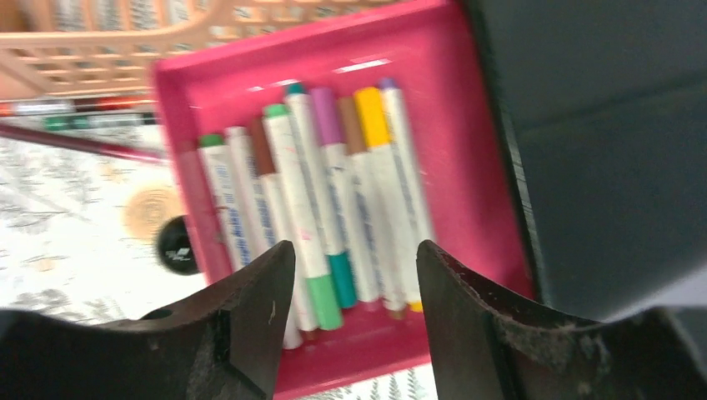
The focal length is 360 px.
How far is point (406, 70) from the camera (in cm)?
19.4
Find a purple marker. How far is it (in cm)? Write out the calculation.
Location: (339, 175)
Edges: (320, 88), (368, 302)
Size in pixels = √((368 - 320)² + (302 - 88)²) = 219 px
True size ≈ 11.5 cm
Distance from the camera = focal length × true size / size in pixels = 360 × 11.5 / 219 = 18.9 cm
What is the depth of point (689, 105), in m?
0.184
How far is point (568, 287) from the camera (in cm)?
16.0
